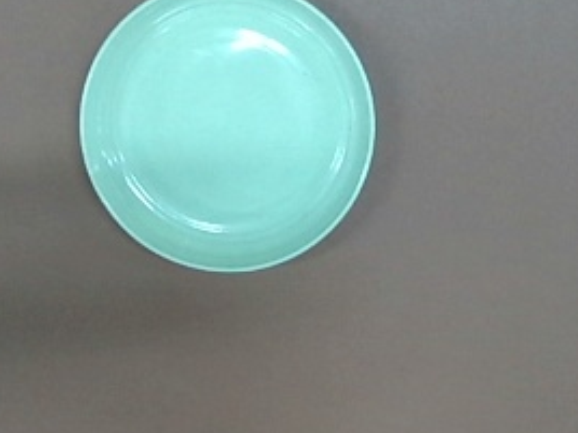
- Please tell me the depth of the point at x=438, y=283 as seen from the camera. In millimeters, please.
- roughly 608mm
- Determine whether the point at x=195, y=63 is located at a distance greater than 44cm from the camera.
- yes
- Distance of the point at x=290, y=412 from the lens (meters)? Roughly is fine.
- roughly 0.63m
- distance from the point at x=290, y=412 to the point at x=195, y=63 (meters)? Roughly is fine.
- roughly 0.27m
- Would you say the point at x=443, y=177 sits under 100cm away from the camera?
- yes
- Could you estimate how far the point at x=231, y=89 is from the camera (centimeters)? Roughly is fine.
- roughly 58cm
